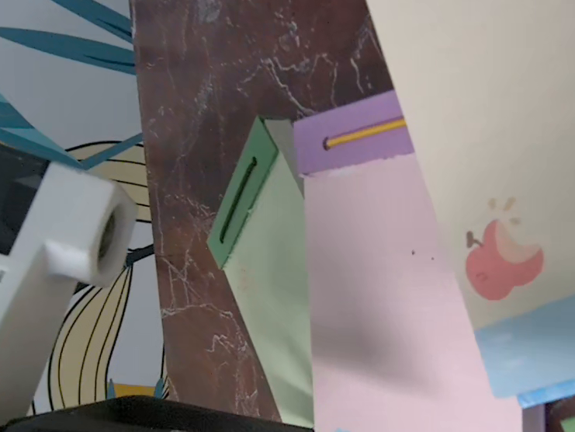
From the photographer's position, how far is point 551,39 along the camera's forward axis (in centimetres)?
12.2

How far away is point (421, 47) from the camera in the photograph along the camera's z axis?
5.62 inches

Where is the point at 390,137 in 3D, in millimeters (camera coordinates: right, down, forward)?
(35, -24, 177)

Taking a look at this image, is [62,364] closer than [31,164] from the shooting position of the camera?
No

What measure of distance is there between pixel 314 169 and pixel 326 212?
0.016 meters

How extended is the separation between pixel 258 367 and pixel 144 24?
0.249m

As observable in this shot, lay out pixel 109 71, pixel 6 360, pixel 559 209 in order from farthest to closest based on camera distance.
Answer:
pixel 109 71 → pixel 6 360 → pixel 559 209

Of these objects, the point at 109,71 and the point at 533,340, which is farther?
the point at 109,71

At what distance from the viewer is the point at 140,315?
517mm

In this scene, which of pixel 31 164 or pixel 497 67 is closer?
pixel 497 67

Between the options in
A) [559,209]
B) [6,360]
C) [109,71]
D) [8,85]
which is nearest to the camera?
[559,209]

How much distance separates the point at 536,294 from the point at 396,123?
0.247 feet

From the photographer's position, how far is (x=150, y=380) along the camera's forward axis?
20.45 inches

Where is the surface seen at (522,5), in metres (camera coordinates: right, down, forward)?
(0.057, -0.047, 0.127)

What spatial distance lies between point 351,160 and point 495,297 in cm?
8.1

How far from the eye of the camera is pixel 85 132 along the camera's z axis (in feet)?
1.643

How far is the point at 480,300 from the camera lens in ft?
0.422

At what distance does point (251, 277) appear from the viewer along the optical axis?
0.281m

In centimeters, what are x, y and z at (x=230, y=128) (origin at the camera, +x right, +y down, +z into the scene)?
(-2.9, -4.4, 32.4)

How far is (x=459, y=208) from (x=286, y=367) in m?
0.149

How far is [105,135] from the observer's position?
50.7 cm

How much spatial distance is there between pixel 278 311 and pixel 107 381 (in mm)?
304

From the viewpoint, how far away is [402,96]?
0.146 metres
